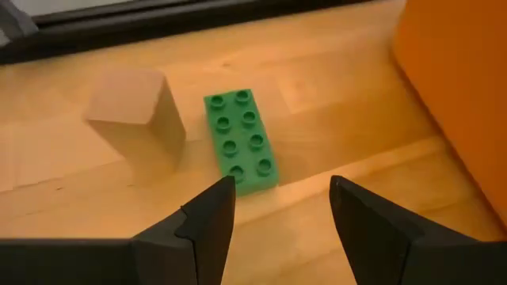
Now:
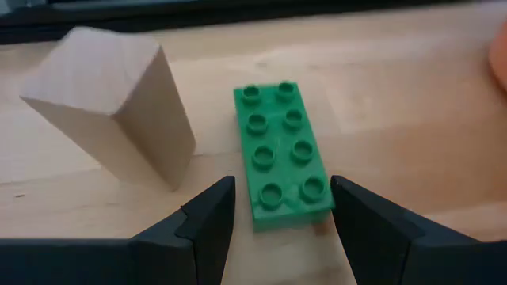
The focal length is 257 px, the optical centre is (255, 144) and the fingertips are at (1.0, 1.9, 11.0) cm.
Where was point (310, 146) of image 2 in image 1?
[261, 137]
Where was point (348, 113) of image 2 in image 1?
[294, 98]
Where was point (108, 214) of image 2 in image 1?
[130, 194]
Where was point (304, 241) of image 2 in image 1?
[261, 201]
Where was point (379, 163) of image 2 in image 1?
[318, 133]
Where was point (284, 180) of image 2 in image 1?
[244, 163]
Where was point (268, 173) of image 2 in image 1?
[233, 159]
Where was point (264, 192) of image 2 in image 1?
[231, 172]
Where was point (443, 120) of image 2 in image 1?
[360, 97]
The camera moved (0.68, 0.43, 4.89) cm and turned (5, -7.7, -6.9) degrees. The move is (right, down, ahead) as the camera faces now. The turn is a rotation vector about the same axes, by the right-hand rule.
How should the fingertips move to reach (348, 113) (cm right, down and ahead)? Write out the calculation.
In image 1: (294, 98)
Lens distortion: small
With the camera's turn undone = (294, 98) rotated by (-5, 7.7, 6.9) degrees = (334, 127)
Parallax in x = 334 − 348 = -14 px
Pixels from centre = 334 − 255 = 79 px
Depth = (focal length × move right − pixels from centre × move ahead) ÷ parallax = (257 × 0.68 − 79 × 4.89) ÷ (-14) = (174.76 − 386.31) ÷ (-14) = -211.55 ÷ (-14) = 15.1 cm
Right of the camera = (x − centre x) × depth ÷ focal length = (348 − 255) × 15.1 ÷ 257 = 5.5 cm
Down from the camera = (y − centre y) × depth ÷ focal length = (113 − 144) × 15.1 ÷ 257 = -1.8 cm
Offset = (right, down, depth) − fingertips = (5.5, -1.8, 15.1) − (1.0, 1.9, 11.0) = (4.5, -3.7, 4.1) cm
Would the fingertips close on that exact spot? no
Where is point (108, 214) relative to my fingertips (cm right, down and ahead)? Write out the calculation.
In image 1: (130, 194)
Lens distortion: small
With the camera's turn undone = (130, 194) rotated by (-5, 7.7, 6.9) degrees = (162, 201)
Parallax in x = 162 − 108 = 54 px
Pixels from centre = 162 − 255 = -93 px
Depth = (focal length × move right − pixels from centre × move ahead) ÷ parallax = (257 × 0.68 − (-93) × 4.89) ÷ 54 = (174.76 − (-454.77)) ÷ 54 = 629.53 ÷ 54 = 11.7 cm
Right of the camera = (x − centre x) × depth ÷ focal length = (108 − 255) × 11.7 ÷ 257 = -6.7 cm
Down from the camera = (y − centre y) × depth ÷ focal length = (214 − 144) × 11.7 ÷ 257 = 3.2 cm
Offset = (right, down, depth) − fingertips = (-6.7, 3.2, 11.7) − (1.0, 1.9, 11.0) = (-7.7, 1.3, 0.7) cm
Would the fingertips close on that exact spot? no
